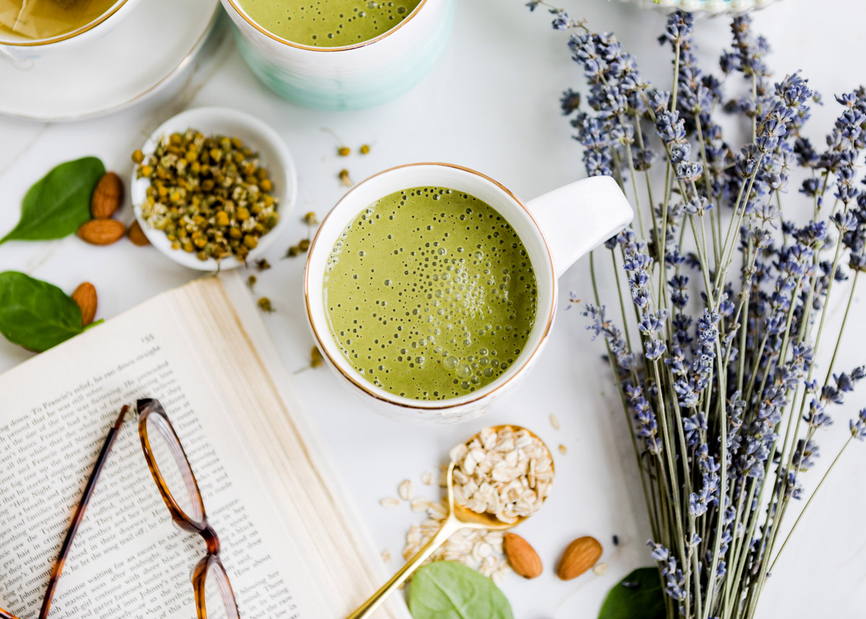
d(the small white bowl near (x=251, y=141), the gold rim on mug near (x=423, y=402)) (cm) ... 15.7
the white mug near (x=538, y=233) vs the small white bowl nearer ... white mug
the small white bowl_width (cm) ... 7.2
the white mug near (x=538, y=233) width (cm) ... 8.7
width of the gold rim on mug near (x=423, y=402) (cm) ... 8.8
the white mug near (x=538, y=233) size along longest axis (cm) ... 12.5
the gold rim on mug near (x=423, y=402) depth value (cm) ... 34.0
